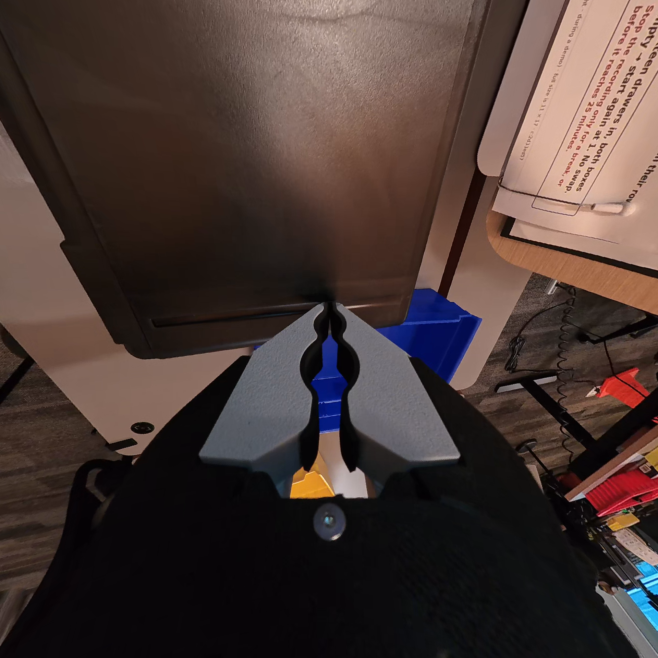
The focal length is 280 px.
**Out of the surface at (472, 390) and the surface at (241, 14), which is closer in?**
Should be the surface at (241, 14).

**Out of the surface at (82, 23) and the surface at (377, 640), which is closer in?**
Should be the surface at (377, 640).

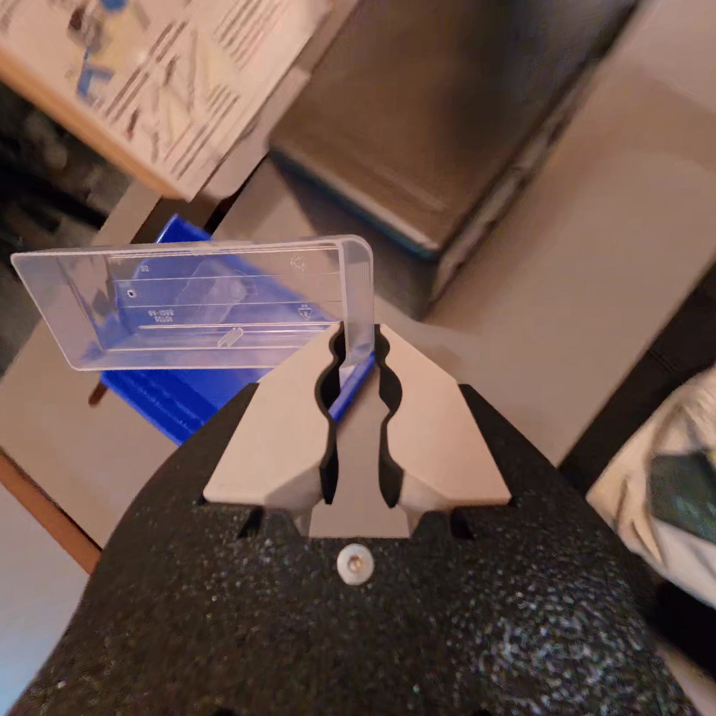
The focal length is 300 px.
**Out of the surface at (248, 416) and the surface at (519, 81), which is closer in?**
Should be the surface at (248, 416).

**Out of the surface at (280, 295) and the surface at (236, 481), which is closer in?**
Should be the surface at (236, 481).

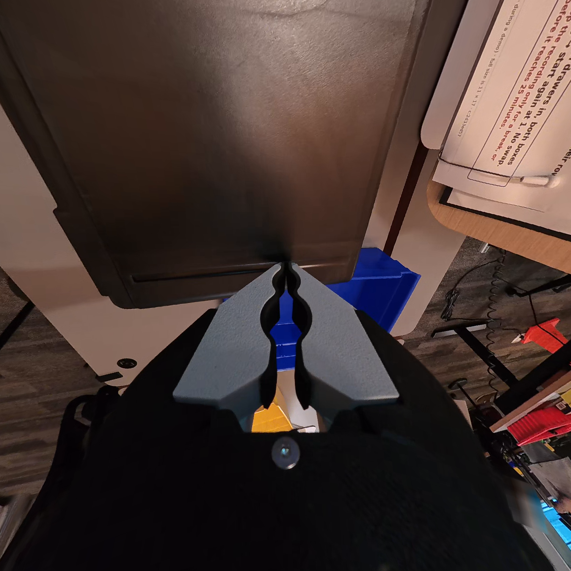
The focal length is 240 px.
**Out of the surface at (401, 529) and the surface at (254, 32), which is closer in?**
Should be the surface at (401, 529).

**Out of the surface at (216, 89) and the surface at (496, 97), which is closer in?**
Should be the surface at (216, 89).

